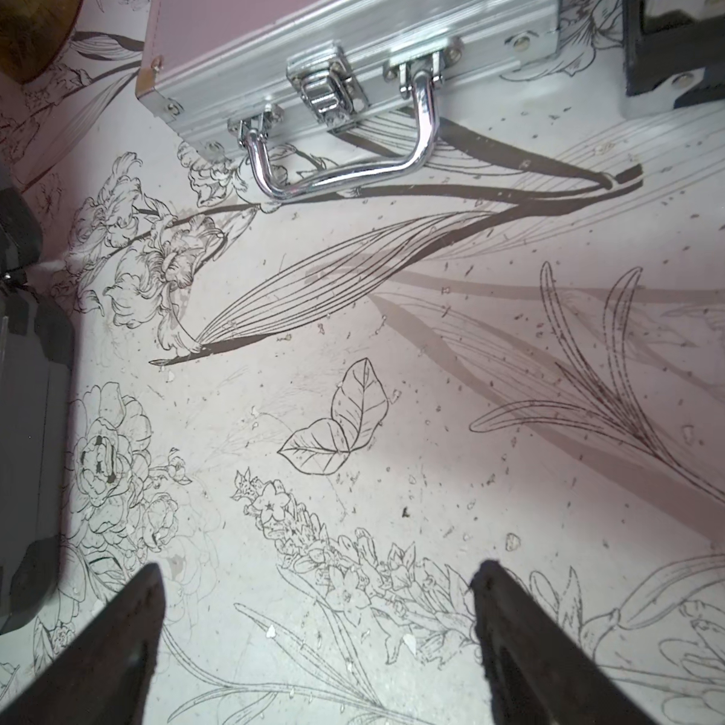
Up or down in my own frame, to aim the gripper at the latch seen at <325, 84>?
up
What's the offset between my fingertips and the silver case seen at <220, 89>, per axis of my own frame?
0.053 m to the left / 0.110 m up / 0.190 m forward
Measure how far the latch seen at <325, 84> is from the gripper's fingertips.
0.202 m
